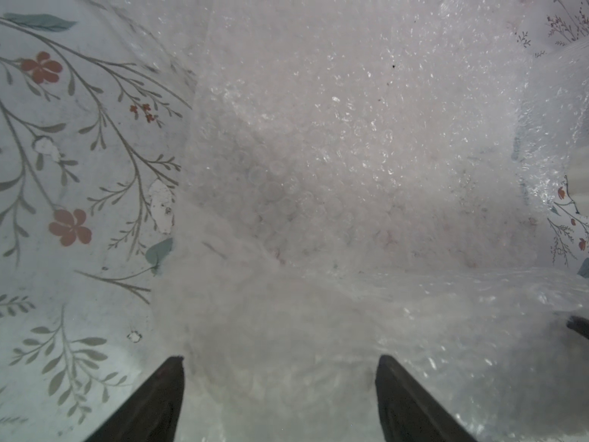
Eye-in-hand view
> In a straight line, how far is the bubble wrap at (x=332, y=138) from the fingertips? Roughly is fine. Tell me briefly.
Distance from the fingertips to the bubble wrap at (x=332, y=138): 5in.
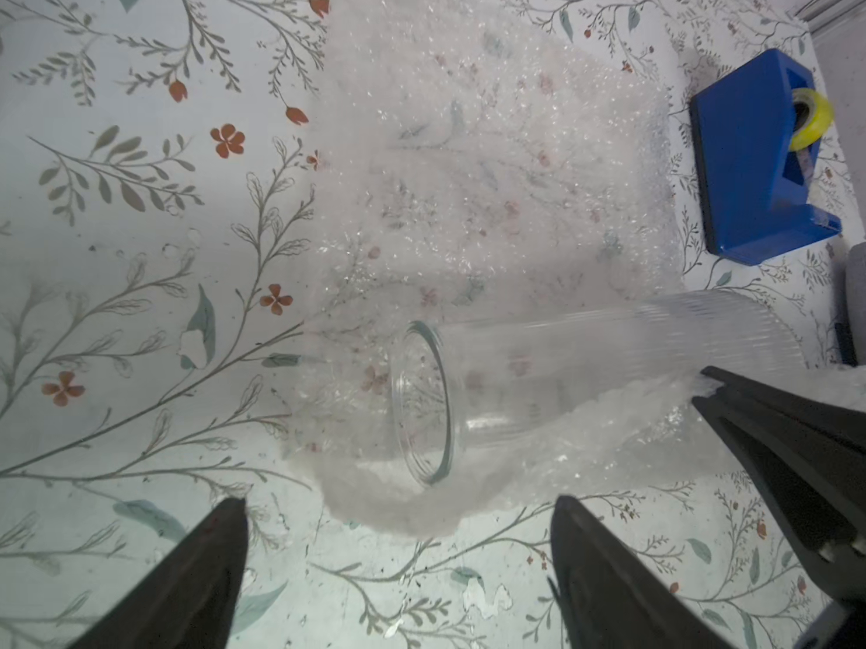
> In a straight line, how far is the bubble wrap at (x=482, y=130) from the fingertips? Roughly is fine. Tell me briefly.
Distance from the fingertips to the bubble wrap at (x=482, y=130): 9in.
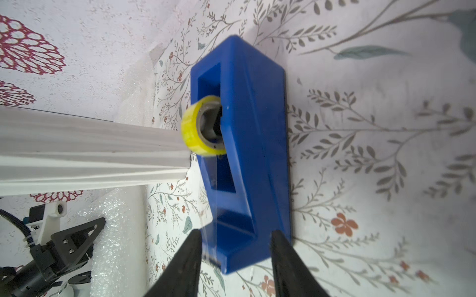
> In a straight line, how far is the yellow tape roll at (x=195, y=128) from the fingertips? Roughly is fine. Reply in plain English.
Distance from the fingertips to the yellow tape roll at (x=195, y=128): 3in.
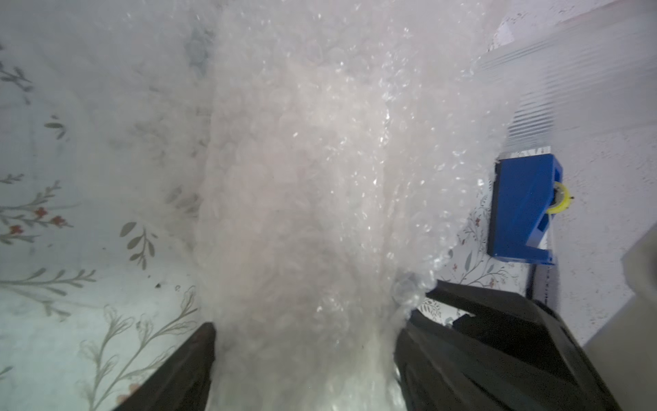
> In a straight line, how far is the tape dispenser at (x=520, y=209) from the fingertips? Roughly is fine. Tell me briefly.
Distance from the fingertips to the tape dispenser at (x=520, y=209): 15in.
